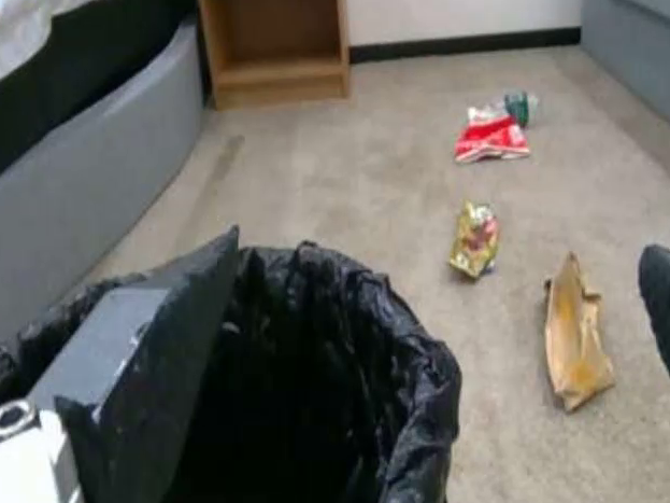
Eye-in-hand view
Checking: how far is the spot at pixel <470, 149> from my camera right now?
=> Approximately 115.7 cm.
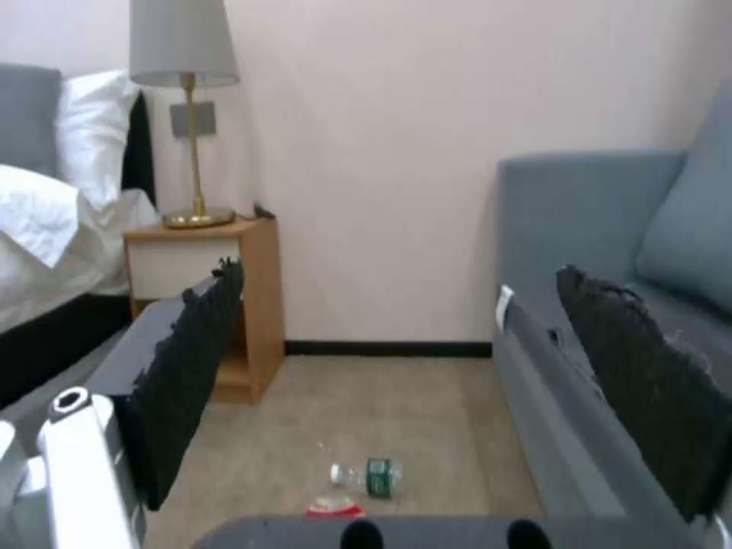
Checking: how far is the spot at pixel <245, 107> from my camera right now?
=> Approximately 139.1 cm.
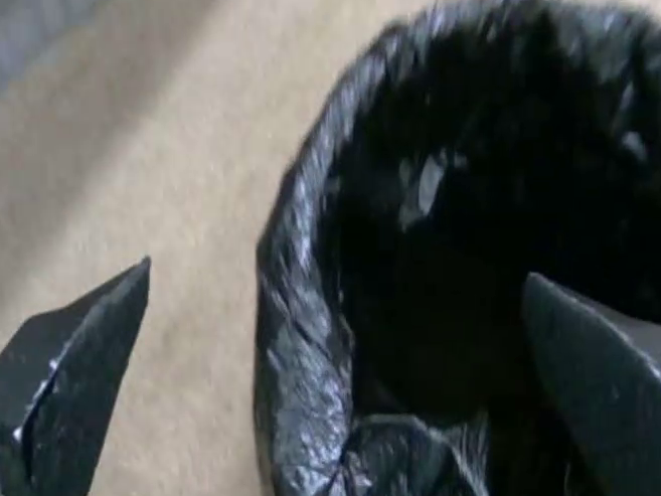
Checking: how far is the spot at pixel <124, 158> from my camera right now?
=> Approximately 47.6 cm.
